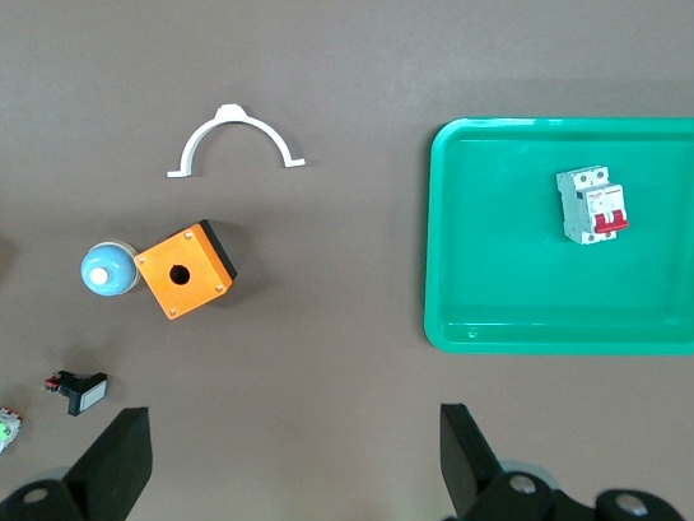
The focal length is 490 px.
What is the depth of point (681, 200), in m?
0.551
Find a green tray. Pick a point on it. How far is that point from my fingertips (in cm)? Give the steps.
Where the fingertips would meet: pixel (295, 414), depth ≈ 16.4 cm
Green tray: pixel (446, 259), depth ≈ 57.1 cm
Ahead = object depth - fingertip depth = 57.1 - 16.4 = 40.7 cm
Right of the fingertips ≈ 14.8 cm
Down from the fingertips ≈ -3.2 cm
Total distance = √(ahead² + right² + down²) = √(40.7² + 14.8² + (-3.2)²) = 43.4 cm
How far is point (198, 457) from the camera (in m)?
0.632
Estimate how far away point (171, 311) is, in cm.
52.3
